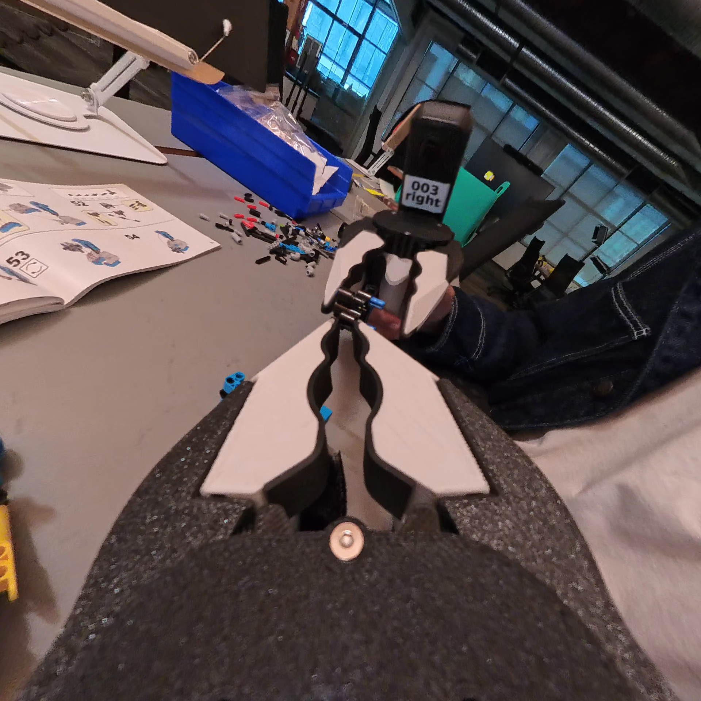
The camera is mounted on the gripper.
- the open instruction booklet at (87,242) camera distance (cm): 23
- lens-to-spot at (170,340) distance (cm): 23
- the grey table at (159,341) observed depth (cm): 22
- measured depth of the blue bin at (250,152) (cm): 49
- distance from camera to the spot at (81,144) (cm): 34
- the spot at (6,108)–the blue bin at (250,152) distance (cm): 28
